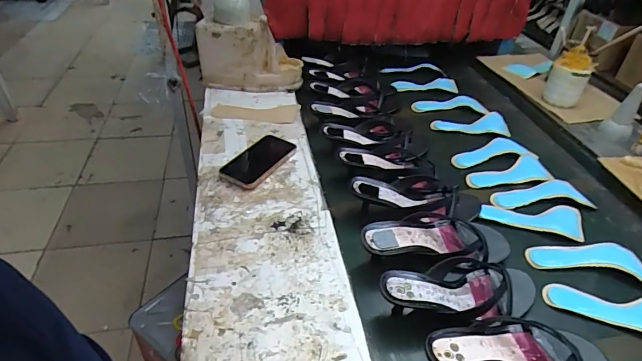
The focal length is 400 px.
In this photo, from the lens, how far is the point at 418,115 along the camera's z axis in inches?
41.96

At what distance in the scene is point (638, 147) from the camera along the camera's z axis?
36.50 inches

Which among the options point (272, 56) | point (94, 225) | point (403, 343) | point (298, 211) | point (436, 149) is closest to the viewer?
point (403, 343)

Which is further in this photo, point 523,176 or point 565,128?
point 565,128

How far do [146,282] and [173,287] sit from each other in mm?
492

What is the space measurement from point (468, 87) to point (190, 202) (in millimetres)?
1279

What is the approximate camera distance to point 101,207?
73.65 inches

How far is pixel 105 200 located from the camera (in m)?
1.892

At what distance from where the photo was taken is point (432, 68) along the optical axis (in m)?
1.290

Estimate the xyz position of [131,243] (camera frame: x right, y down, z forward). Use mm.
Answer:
(-763, 254, 1656)

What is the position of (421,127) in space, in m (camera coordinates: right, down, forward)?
(0.255, -0.136, 1.018)

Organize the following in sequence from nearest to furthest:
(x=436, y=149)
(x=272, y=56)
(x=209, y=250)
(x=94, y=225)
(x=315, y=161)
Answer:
(x=209, y=250) → (x=315, y=161) → (x=436, y=149) → (x=272, y=56) → (x=94, y=225)

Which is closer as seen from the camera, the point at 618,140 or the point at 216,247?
the point at 216,247

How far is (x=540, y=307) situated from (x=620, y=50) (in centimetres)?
223.7

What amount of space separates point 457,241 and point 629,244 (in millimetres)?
322

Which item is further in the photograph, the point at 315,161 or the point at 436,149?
the point at 436,149

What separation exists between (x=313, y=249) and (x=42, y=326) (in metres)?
0.428

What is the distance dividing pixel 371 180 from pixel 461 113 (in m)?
0.475

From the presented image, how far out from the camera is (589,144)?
959 mm

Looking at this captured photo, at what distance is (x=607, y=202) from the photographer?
2.700 ft

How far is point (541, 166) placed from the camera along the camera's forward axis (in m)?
0.891

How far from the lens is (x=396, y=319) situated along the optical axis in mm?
579

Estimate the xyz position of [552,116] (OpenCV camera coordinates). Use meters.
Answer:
(0.626, -0.173, 1.075)
